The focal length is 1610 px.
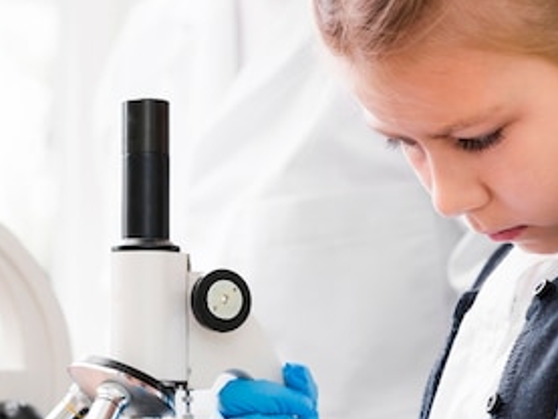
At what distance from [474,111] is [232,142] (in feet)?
3.36

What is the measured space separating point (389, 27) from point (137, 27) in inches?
52.1

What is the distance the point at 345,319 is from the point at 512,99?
871 mm

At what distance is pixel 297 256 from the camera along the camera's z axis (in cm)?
193

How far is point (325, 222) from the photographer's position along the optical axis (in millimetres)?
1935

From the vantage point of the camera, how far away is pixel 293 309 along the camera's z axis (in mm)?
1930

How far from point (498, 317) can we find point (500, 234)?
6.0 inches

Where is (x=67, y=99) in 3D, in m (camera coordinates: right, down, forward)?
(-0.43, -0.22, 3.27)

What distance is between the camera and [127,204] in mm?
1182

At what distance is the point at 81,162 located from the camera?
324cm

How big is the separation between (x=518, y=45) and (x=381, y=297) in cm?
87

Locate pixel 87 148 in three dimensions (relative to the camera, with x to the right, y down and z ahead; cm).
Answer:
(-39, -12, 325)

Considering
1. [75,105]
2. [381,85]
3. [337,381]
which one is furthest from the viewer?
[75,105]

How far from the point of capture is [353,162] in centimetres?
195

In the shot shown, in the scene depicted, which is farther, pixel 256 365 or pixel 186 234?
pixel 186 234

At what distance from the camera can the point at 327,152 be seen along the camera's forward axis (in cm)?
196

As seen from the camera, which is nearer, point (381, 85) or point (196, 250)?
point (381, 85)

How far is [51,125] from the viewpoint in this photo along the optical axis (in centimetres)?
327

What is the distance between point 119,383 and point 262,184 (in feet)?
2.79

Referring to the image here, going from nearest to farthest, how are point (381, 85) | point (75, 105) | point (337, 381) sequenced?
point (381, 85) → point (337, 381) → point (75, 105)

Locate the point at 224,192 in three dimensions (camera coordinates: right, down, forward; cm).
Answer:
(-7, -2, 206)

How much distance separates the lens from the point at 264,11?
2.14 metres

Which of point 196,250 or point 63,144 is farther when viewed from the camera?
point 63,144
